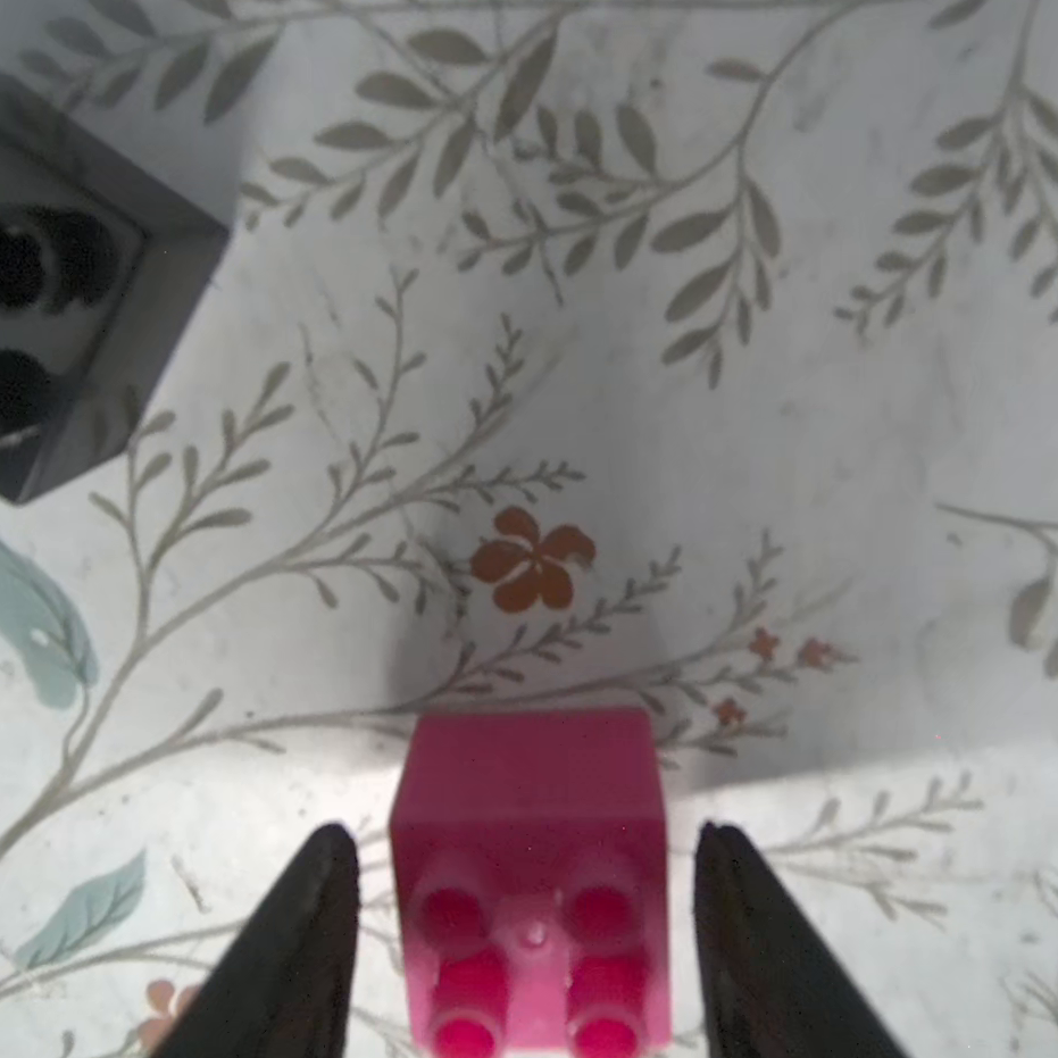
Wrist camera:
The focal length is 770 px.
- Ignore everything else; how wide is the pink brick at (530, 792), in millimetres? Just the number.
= 30
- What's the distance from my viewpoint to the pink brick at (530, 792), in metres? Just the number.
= 0.089
